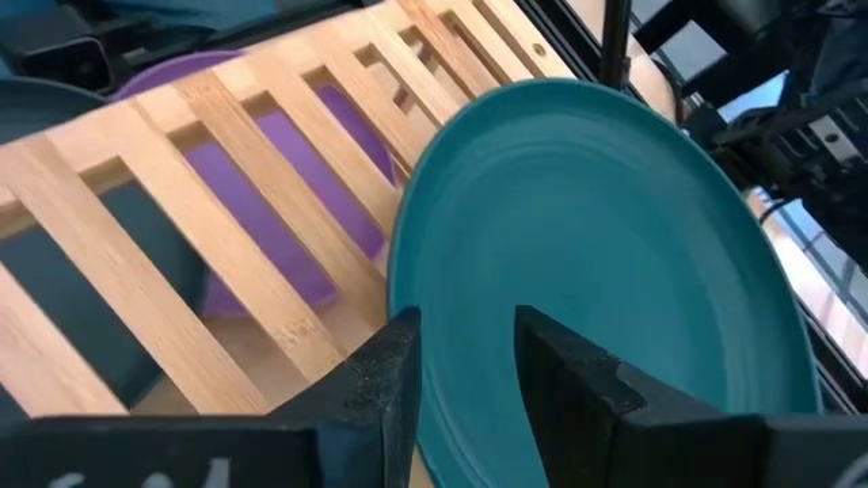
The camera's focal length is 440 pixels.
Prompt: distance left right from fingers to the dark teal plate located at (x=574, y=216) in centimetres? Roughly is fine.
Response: right 5

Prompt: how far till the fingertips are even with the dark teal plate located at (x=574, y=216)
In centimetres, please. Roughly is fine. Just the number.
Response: 8

